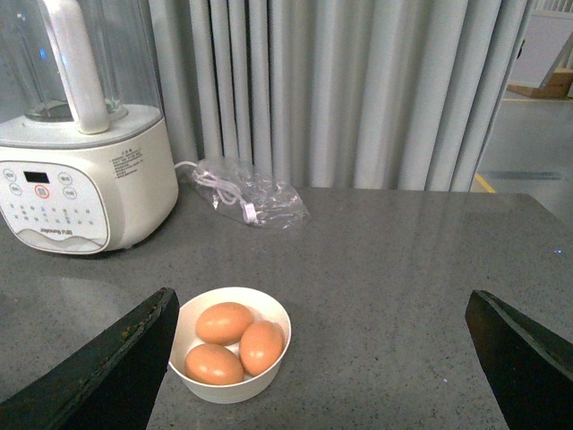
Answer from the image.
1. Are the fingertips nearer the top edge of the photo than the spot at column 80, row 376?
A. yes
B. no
A.
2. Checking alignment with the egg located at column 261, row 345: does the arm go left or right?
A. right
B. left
B.
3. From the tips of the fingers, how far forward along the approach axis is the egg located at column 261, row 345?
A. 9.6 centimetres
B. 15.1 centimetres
B.
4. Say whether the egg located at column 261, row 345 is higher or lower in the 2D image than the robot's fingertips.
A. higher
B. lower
B.
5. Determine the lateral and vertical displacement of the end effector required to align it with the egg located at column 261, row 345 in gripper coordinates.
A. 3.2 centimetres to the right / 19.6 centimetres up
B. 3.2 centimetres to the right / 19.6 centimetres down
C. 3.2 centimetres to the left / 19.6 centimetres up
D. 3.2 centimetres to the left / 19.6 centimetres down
D.
